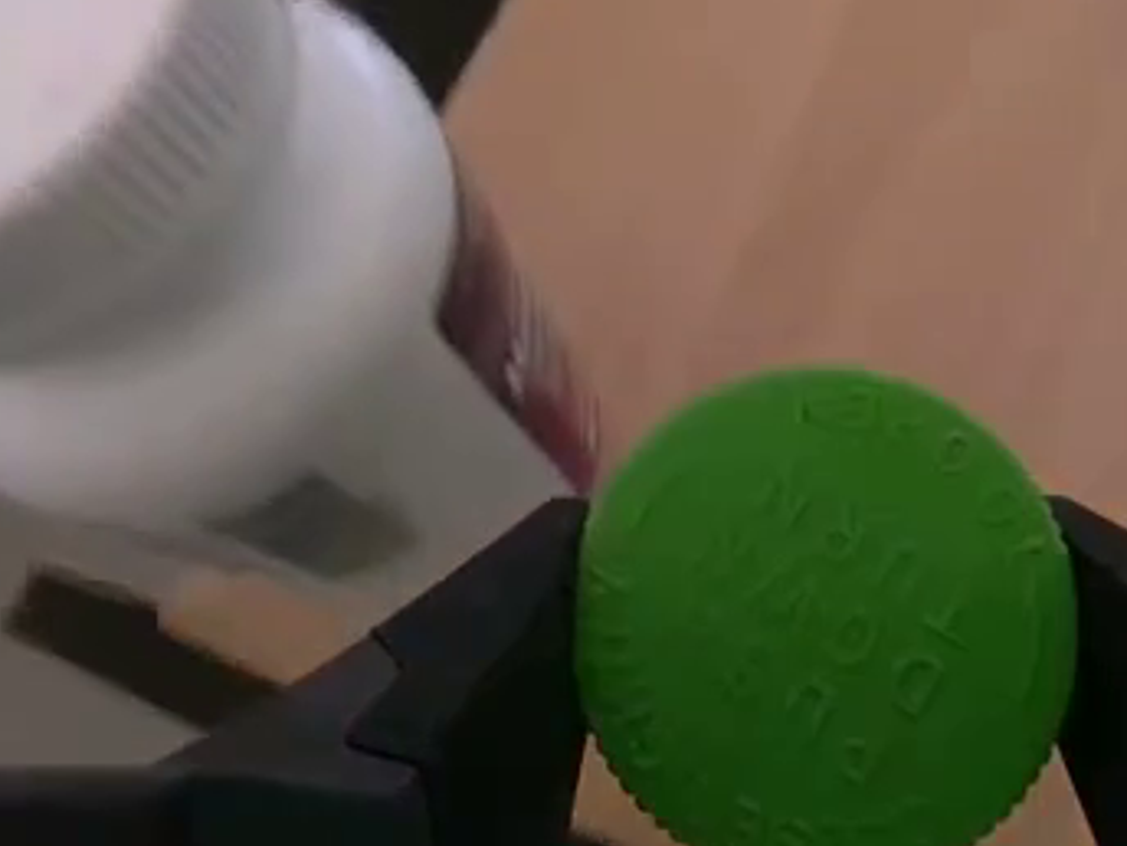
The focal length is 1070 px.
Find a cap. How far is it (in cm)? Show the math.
Position in the image: (827, 634)
Opposite edges: (578, 629), (1072, 629)
Size in pixels = 1072 - 578 = 494 px
Real size ≈ 4.1 cm
Distance from the camera = focal length × real size / size in pixels = 1070 × 4.1 / 494 = 8.9 cm
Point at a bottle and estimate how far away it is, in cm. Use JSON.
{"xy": [57, 162], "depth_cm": 7.9}
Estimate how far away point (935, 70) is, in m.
0.22
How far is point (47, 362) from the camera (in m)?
0.09
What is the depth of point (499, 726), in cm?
7.2
